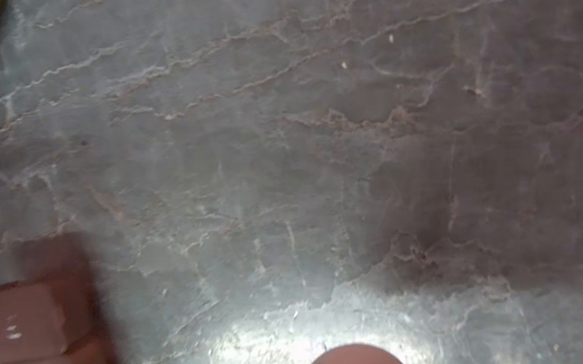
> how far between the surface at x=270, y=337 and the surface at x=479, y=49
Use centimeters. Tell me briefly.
They're about 13.0 cm apart.
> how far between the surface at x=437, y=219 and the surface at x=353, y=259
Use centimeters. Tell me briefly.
They're about 3.5 cm apart.
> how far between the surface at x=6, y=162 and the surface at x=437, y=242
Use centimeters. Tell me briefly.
They're about 19.0 cm apart.
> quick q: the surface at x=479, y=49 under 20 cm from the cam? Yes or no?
Yes.
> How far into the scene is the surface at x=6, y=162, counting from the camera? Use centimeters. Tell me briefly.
Approximately 18.5 cm.
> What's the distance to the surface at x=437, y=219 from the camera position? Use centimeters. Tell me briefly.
I'd say 12.4 cm.
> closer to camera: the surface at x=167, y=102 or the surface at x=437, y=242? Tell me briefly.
Going with the surface at x=437, y=242.
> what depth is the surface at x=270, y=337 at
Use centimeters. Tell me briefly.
It's about 15.0 cm away.
